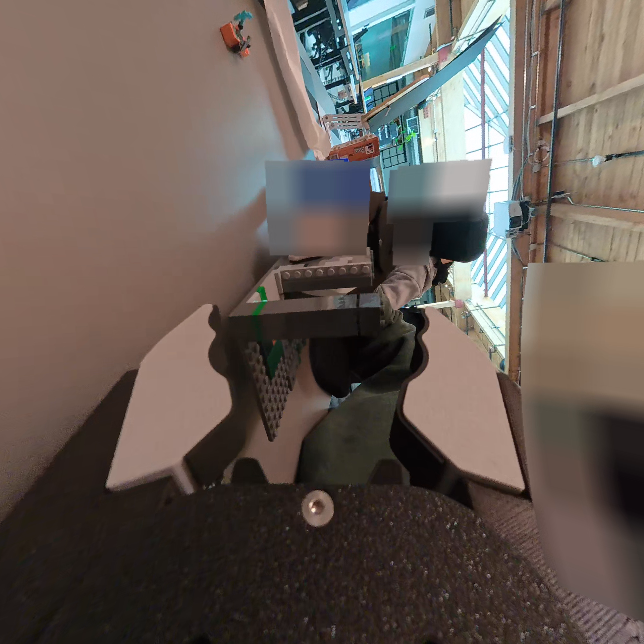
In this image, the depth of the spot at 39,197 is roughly 10.6 cm.
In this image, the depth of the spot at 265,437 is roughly 23.3 cm.
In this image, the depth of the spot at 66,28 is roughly 12.6 cm.
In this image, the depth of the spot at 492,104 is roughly 495.6 cm.
